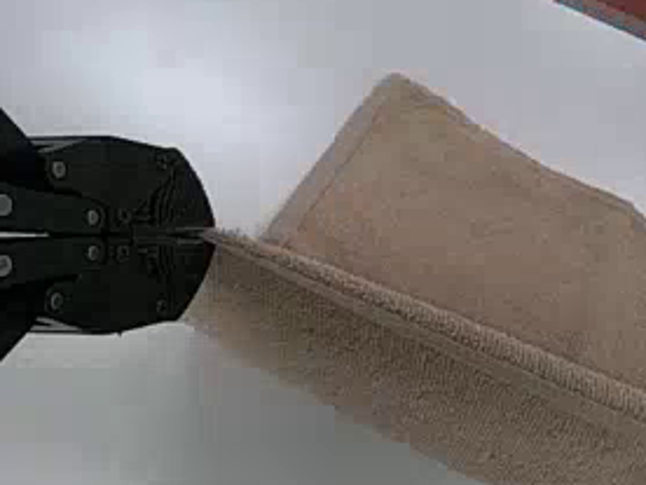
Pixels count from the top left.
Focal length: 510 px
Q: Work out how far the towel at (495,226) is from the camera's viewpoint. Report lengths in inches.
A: 12 inches.
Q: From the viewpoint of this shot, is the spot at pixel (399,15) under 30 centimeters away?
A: no
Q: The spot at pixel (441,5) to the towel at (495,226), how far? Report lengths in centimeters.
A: ~22 centimeters
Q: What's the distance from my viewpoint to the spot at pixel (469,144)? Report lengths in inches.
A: The camera is 14 inches from the spot at pixel (469,144).
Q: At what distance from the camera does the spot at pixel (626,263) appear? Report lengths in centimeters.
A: Close to 31 centimeters.
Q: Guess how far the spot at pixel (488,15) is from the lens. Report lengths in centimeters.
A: The camera is 43 centimeters from the spot at pixel (488,15).
